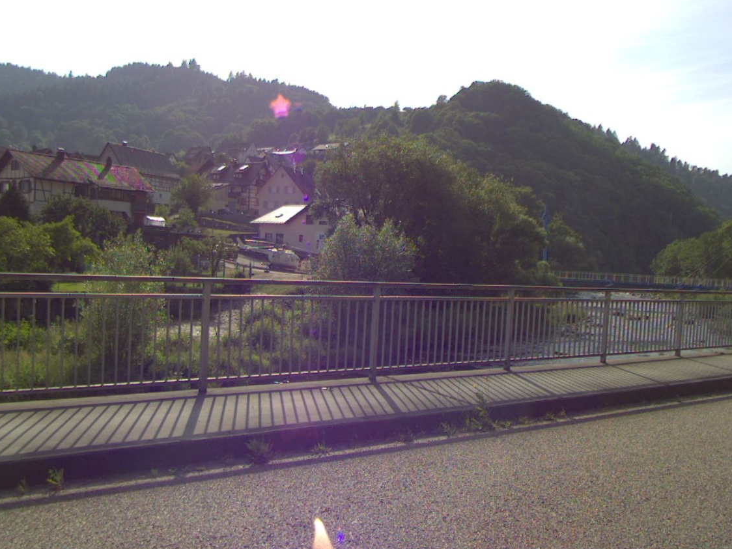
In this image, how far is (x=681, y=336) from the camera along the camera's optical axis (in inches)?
508

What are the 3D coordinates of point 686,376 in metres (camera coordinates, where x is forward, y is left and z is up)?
(9.88, -4.69, -1.45)

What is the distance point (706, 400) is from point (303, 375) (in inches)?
205

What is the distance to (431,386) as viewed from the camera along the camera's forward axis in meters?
7.39

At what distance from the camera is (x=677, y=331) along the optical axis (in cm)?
1278

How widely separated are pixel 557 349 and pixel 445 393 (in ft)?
12.8

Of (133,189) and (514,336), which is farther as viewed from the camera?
(133,189)

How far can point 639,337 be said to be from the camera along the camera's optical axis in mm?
11926

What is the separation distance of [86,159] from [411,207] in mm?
39527

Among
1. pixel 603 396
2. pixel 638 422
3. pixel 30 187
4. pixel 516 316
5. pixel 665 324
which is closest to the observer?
pixel 638 422

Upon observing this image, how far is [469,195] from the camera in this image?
202 feet

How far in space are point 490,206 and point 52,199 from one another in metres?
42.1

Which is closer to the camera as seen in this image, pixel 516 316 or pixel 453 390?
pixel 453 390

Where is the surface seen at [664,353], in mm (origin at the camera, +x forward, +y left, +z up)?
(11892, -5282, -1350)

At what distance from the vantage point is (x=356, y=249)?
42842 millimetres

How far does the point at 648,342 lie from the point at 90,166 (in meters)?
73.1

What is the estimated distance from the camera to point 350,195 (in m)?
58.4

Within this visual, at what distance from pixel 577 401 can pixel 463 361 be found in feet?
5.82

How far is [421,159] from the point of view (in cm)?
5774

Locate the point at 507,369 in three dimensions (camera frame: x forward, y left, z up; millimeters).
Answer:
(8909, -1914, -1248)

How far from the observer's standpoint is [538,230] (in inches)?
2721

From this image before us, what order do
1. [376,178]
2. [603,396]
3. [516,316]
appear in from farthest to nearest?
1. [376,178]
2. [516,316]
3. [603,396]

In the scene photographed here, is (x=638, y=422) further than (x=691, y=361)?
No
